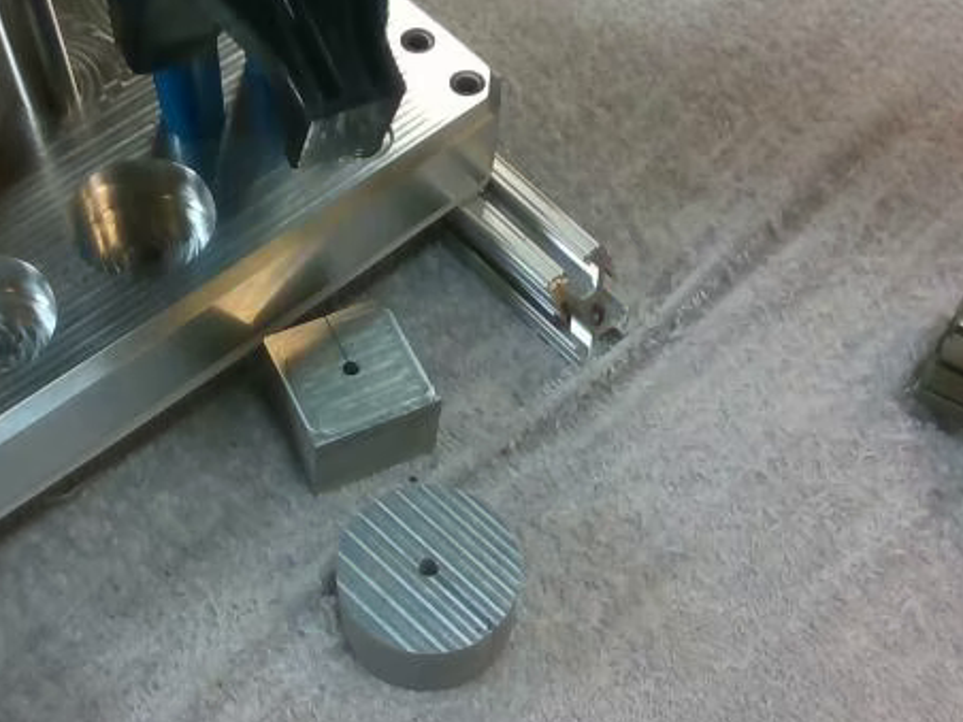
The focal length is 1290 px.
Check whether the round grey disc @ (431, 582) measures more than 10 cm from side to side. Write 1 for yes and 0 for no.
0

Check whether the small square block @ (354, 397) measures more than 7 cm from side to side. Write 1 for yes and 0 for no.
0

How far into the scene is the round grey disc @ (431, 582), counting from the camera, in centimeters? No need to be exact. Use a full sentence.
From where the picture was taken, the round grey disc @ (431, 582) is about 34 cm away.

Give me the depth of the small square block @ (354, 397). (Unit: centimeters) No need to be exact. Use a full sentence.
The small square block @ (354, 397) lies at roughly 36 cm from the camera.

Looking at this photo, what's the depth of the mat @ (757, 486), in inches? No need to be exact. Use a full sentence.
The mat @ (757, 486) has a depth from the camera of 15 in.

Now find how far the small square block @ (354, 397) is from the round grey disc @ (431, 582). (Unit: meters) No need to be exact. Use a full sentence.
The distance from the round grey disc @ (431, 582) to the small square block @ (354, 397) is 0.06 m.

